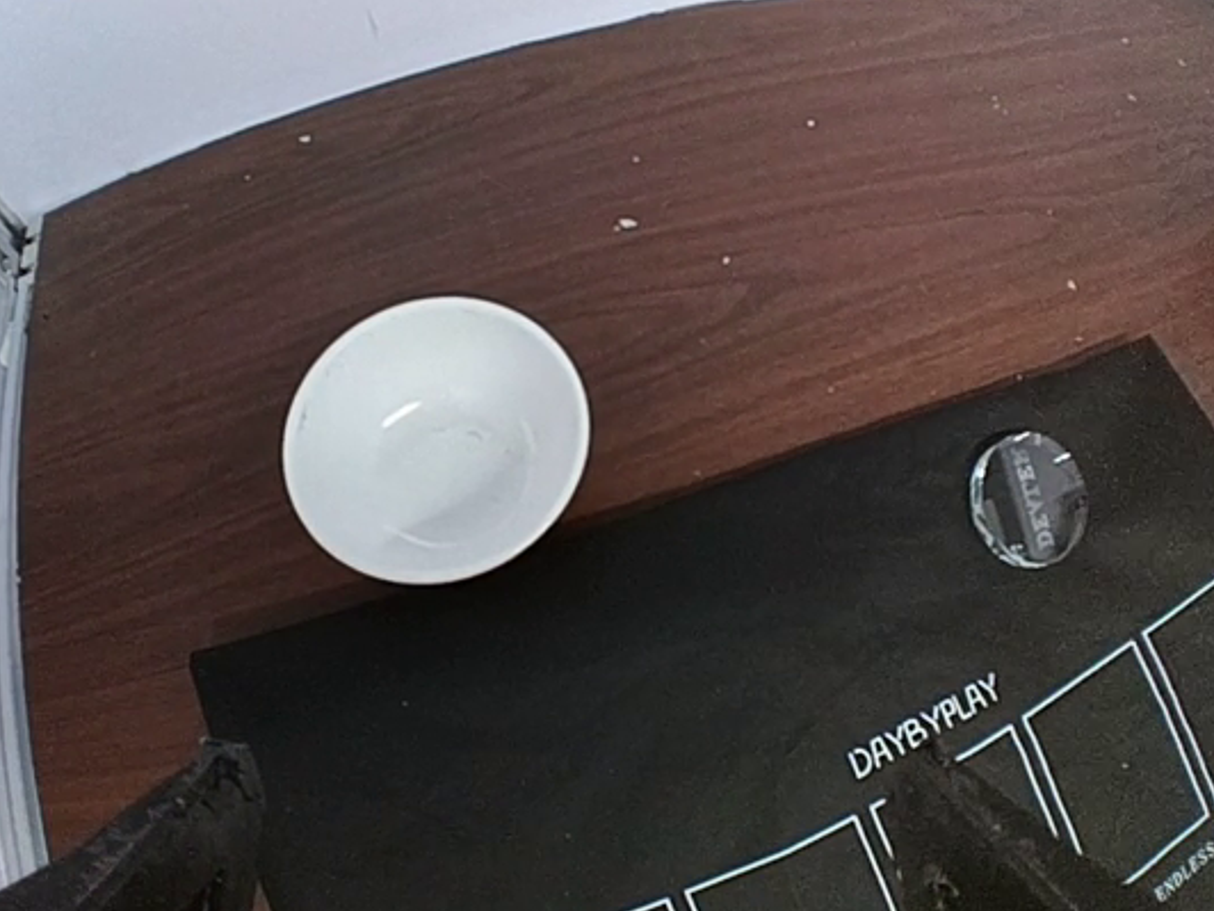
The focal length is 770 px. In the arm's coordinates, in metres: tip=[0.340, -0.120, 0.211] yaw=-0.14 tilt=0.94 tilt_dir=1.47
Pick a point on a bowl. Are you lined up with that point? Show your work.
Bowl: at (436, 437)
Spot straight below the gripper: (610, 799)
Error right in the picture ≈ -0.071 m
Error up in the picture ≈ 0.147 m
Picture right, in the arm's axes = (cos(yaw), sin(yaw)) = (cos(-0.14), sin(-0.14)) = (0.990, -0.140)
Picture up, in the arm's axes = (-sin(yaw), cos(yaw)) = (0.140, 0.990)
Move = error right × picture right + error up × picture up = -0.071 × (0.990, -0.140) + 0.147 × (0.140, 0.990) = (-0.050, 0.155) m
New position = tip + move = (0.340, -0.120) + (-0.050, 0.155) = (0.290, 0.035) m
Length of the move = √((-0.050)² + 0.155²) = 0.163 m
Lined up (within 0.02 m)? 0.163 ≥ 0.02, so no
